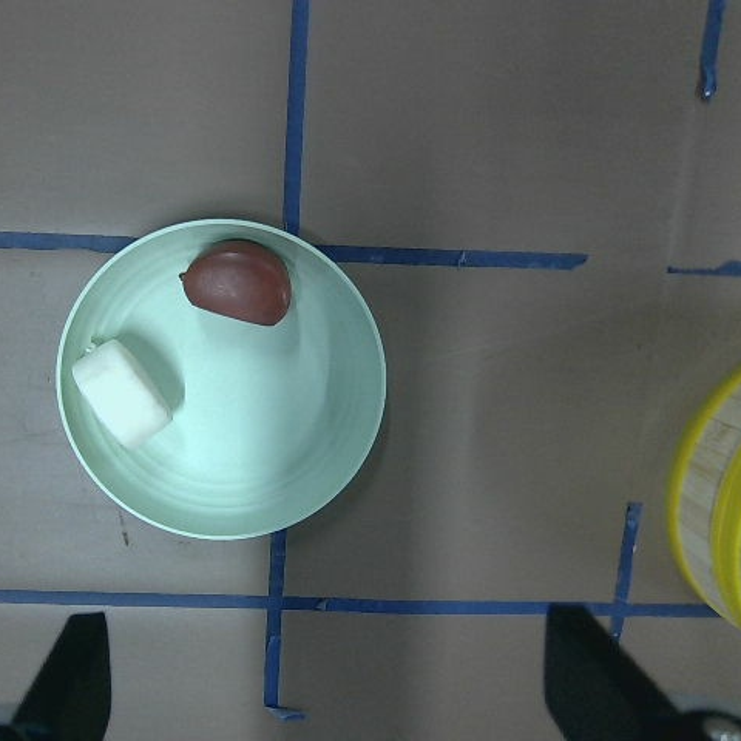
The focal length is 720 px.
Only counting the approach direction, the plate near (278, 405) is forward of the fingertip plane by 0.30 m.
